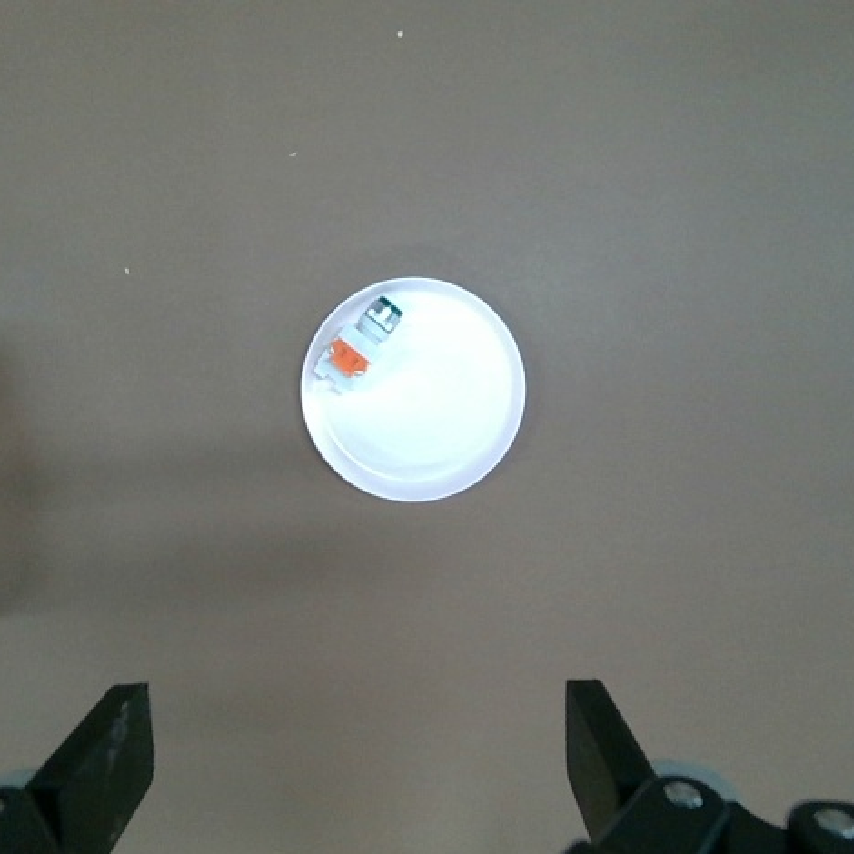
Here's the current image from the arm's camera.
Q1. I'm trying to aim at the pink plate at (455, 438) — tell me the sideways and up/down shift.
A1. right by 5.7 centimeters, up by 1.0 centimeters

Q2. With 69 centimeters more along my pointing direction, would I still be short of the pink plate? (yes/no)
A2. no

